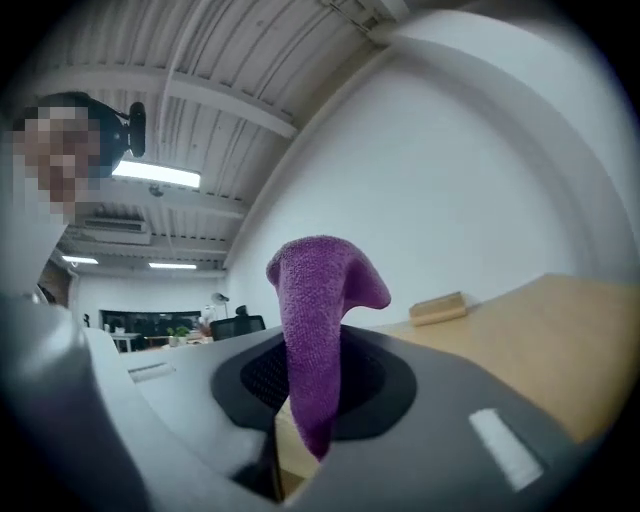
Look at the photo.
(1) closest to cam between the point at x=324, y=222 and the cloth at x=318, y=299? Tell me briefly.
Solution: The cloth at x=318, y=299.
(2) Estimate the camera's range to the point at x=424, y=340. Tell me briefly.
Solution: Estimated at 0.385m.
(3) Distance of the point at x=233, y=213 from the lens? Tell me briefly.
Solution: Looks like 2.238m.
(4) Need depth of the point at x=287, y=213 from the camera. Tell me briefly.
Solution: Looks like 1.566m.
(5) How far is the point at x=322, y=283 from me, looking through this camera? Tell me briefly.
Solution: 0.073m from the camera.
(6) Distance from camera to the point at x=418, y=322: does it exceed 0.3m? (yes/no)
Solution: yes
